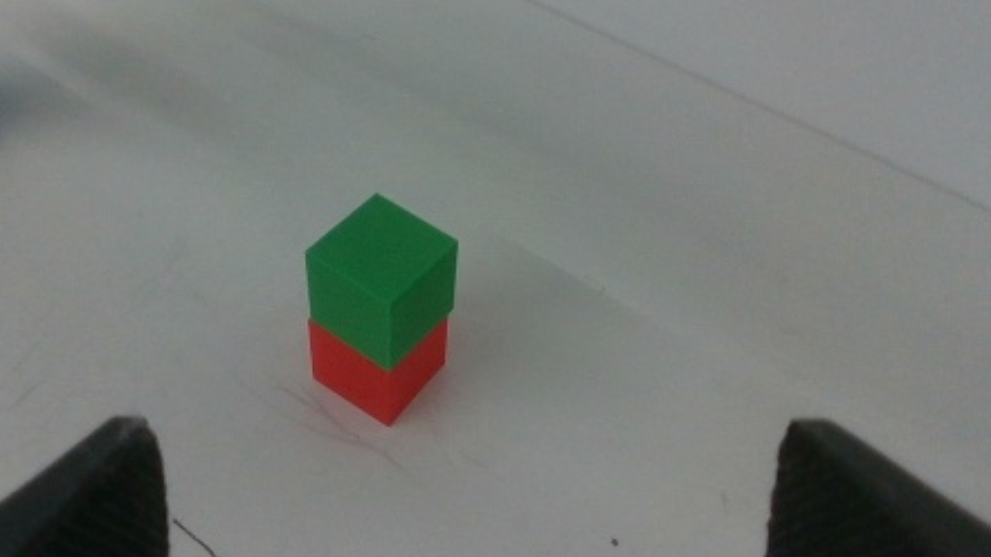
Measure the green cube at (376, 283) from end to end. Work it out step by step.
Actual size ≈ 6.9 cm
Opposite edges: (339, 338), (421, 220)
Size in pixels = √((421 - 339)² + (338 - 220)²) = 144 px
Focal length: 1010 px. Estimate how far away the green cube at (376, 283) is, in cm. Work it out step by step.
Distance = focal length · actual size / size in pixels = 1010 · 6.9 / 144 = 48.4 cm
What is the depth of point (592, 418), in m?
0.52
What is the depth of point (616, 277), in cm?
58.8
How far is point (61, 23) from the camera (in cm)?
72.6
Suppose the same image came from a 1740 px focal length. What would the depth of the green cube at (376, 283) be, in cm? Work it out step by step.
Distance = focal length · actual size / size in pixels = 1740 · 6.9 / 144 = 83.4 cm
